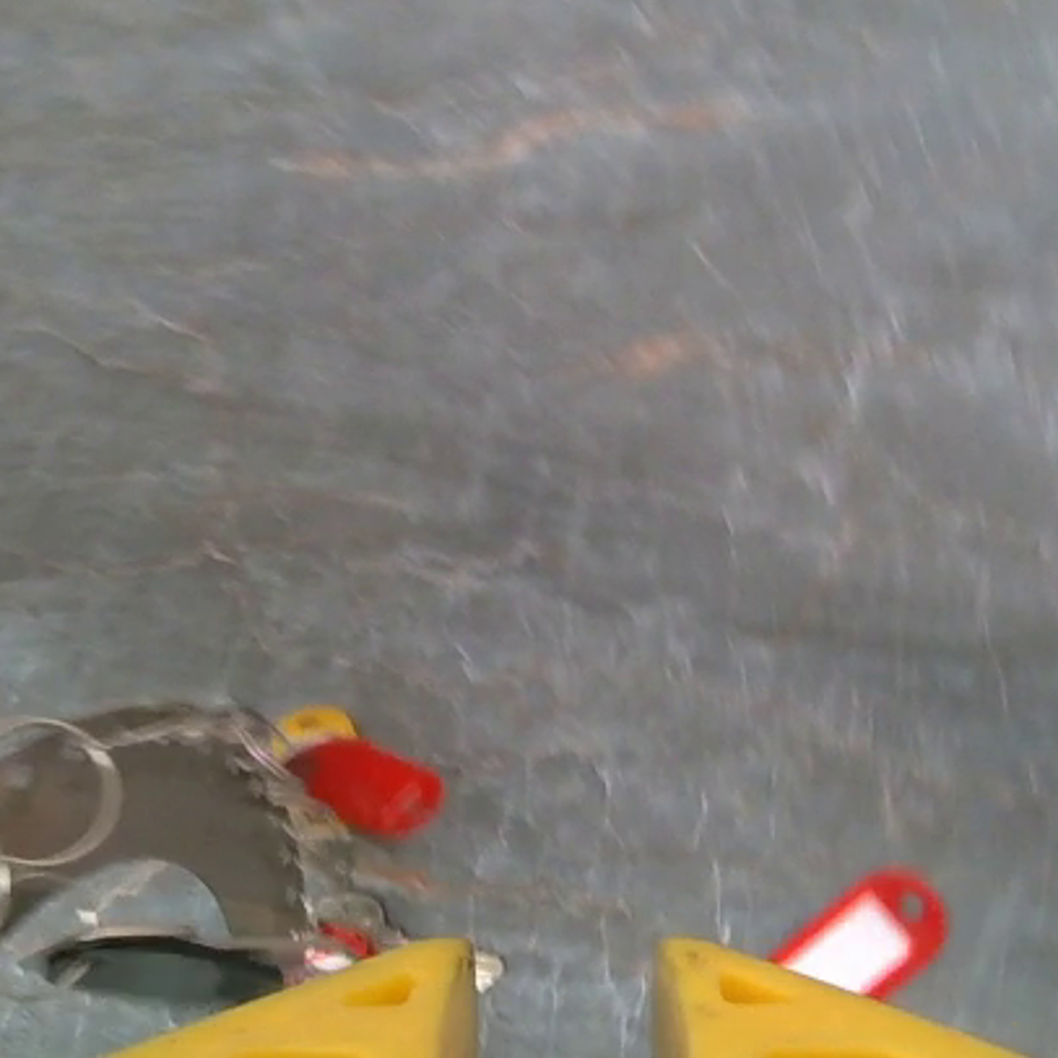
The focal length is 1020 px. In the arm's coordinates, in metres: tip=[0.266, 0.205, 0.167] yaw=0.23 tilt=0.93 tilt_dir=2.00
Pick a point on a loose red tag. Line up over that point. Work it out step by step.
Loose red tag: pixel (859, 937)
Going straight down, the gripper lands at: (747, 1047)
Error right in the picture ≈ 0.027 m
Error up in the picture ≈ 0.022 m
Picture right, in the arm's axes = (cos(yaw), sin(yaw)) = (cos(0.23), sin(0.23)) = (0.974, 0.228)
Picture up, in the arm's axes = (-sin(yaw), cos(yaw)) = (-0.228, 0.974)
Move = error right * picture right + error up * picture up = 0.027 * (0.974, 0.228) + 0.022 * (-0.228, 0.974) = (0.021, 0.028) m
Target = tip + move = (0.266, 0.205) + (0.021, 0.028) = (0.287, 0.233) m
Length of the move = sqrt(0.021^2 + 0.028^2) = 0.035 m
Lined up before moving (within 0.02 m)? 0.035 >= 0.02, so no
